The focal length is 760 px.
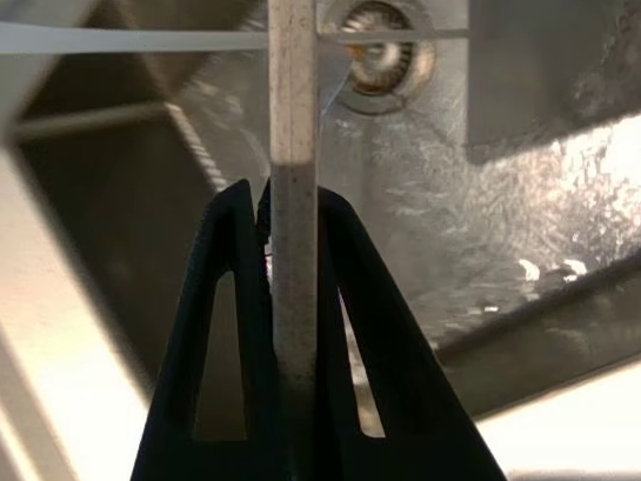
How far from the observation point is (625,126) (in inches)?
23.13

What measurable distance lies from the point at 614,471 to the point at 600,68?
305mm

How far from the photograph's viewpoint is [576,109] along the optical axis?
1.994 feet

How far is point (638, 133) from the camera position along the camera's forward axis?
1.913ft

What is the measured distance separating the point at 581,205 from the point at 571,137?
0.054m

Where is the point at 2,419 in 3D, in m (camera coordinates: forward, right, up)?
(0.782, -0.346, -0.195)

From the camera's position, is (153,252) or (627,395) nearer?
(627,395)

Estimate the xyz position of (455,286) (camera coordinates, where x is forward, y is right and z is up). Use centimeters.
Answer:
(69.8, 11.7, -4.0)

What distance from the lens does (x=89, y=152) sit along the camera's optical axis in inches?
30.78

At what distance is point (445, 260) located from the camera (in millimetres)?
701

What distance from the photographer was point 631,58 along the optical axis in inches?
22.67

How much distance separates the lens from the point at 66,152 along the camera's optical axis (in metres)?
0.760

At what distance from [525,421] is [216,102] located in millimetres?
519

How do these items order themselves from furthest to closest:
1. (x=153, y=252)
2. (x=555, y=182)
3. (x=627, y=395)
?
1. (x=153, y=252)
2. (x=555, y=182)
3. (x=627, y=395)

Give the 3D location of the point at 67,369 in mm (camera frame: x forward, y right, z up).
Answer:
(747, -260, -133)

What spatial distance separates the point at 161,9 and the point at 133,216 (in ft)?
0.833

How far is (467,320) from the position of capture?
0.691 meters

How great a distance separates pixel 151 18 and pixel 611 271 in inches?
16.45

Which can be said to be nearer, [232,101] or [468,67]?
[468,67]

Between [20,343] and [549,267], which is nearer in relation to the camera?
[549,267]

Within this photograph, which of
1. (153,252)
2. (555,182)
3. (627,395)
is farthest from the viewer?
(153,252)

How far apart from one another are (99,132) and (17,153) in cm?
10.7

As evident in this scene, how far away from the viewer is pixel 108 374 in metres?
0.708
